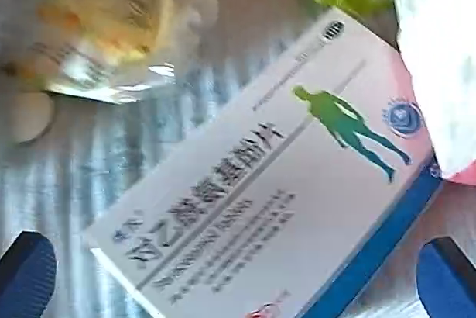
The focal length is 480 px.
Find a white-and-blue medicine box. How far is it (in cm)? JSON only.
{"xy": [272, 195], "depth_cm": 13.9}
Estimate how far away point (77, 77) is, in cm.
15.2
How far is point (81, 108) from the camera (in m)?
0.172
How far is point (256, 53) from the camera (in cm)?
18.5
